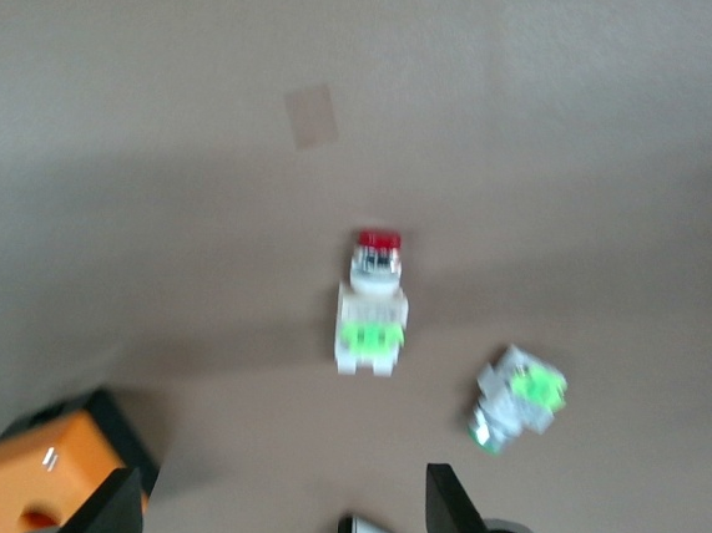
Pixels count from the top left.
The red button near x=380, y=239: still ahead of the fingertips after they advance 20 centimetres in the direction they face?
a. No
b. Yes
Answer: a
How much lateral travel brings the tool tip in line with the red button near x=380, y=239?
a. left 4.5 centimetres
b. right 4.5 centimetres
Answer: b
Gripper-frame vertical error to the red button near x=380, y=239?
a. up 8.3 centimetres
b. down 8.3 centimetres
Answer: a
